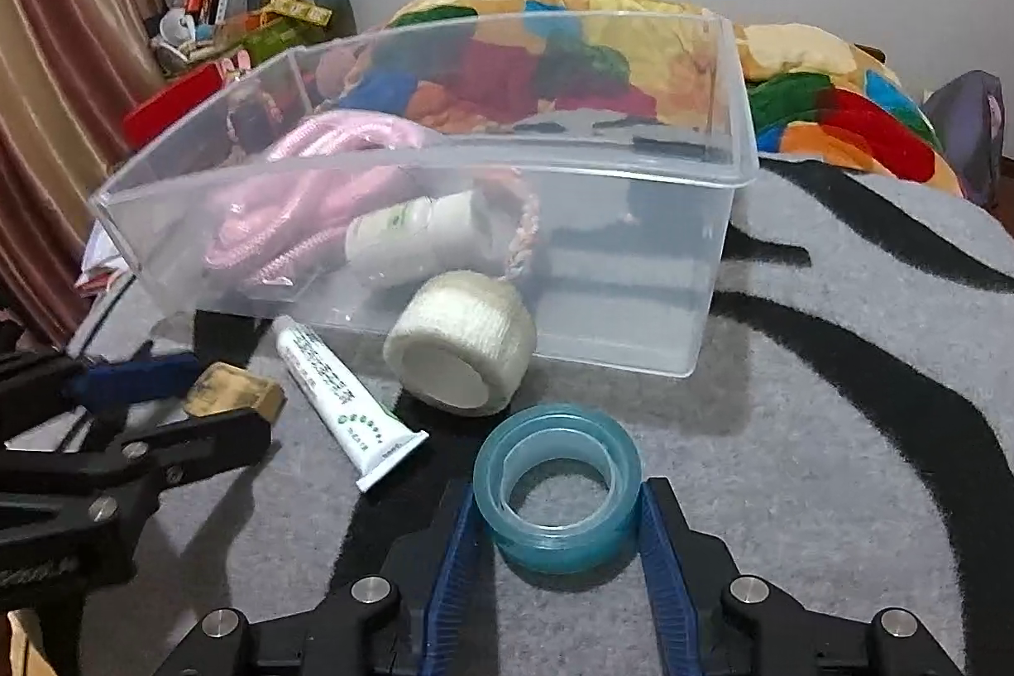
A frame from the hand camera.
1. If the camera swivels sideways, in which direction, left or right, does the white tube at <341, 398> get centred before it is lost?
left
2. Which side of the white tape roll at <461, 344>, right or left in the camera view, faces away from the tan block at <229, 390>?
right
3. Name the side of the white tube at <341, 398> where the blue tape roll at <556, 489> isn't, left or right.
left
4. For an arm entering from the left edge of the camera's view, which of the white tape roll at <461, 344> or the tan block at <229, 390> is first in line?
the tan block
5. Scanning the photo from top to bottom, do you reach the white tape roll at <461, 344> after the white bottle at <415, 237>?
yes
